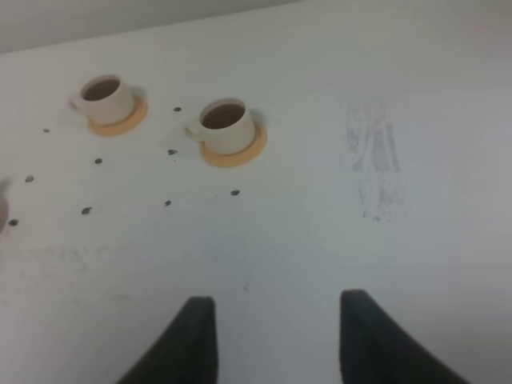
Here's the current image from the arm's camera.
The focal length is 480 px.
The white teacup at (225, 124) is roughly 5.8 cm across.
